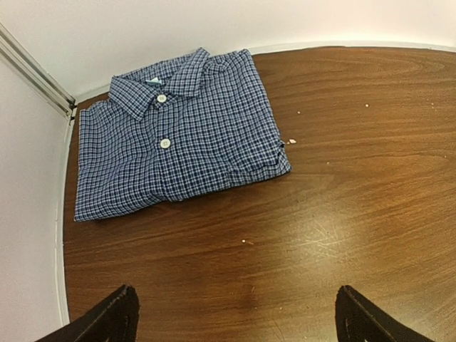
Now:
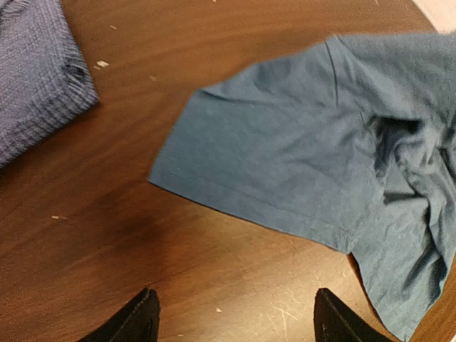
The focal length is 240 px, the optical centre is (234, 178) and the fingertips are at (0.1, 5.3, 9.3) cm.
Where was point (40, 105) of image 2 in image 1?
[255, 163]
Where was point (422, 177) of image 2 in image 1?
out of view
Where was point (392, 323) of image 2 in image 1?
out of view
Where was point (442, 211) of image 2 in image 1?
out of view
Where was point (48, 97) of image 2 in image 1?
[264, 160]
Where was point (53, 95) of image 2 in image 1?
[268, 160]
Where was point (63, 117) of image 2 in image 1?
[267, 175]
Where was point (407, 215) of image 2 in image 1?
out of view
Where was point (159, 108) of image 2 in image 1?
[333, 186]
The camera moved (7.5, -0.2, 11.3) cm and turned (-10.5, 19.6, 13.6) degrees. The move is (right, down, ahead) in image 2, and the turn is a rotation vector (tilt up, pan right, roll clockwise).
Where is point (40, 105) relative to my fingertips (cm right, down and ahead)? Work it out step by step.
Same point in image 1: (255, 163)
Lens distortion: too large to triangulate
Estimated depth: about 13.8 cm
Right of the camera: about -14.9 cm
Down from the camera: about -5.6 cm
From the fingertips = (right, down, depth) - fingertips = (-14.9, -5.6, 13.8) - (0.1, 5.3, 9.3) = (-15.0, -10.9, 4.5) cm
Would closing now pinch that exact spot? no
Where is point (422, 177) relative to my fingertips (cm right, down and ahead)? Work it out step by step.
Same point in image 1: out of view, so can't triangulate
Estimated depth: about 20.7 cm
Right of the camera: about 20.7 cm
Down from the camera: about 0.0 cm
From the fingertips = (right, down, depth) - fingertips = (20.7, 0.0, 20.7) - (0.1, 5.3, 9.3) = (20.6, -5.3, 11.4) cm
Would closing now pinch that exact spot? no
